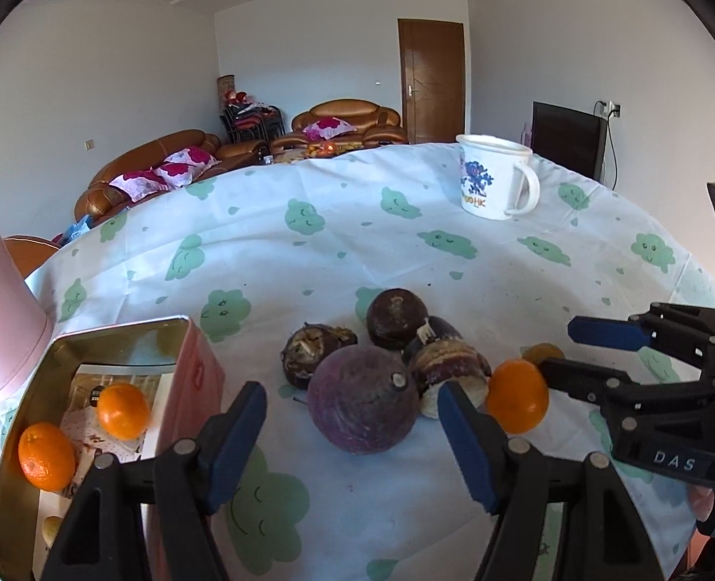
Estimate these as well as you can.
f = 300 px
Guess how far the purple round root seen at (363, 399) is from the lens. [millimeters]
~111 millimeters
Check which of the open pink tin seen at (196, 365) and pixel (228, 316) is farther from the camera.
pixel (228, 316)
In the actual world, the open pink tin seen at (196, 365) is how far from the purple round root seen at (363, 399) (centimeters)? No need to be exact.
~9 centimeters
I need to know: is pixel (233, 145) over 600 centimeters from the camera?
no
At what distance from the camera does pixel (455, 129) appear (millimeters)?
~3680 millimeters
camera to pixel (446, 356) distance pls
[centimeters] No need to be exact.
~14 centimeters
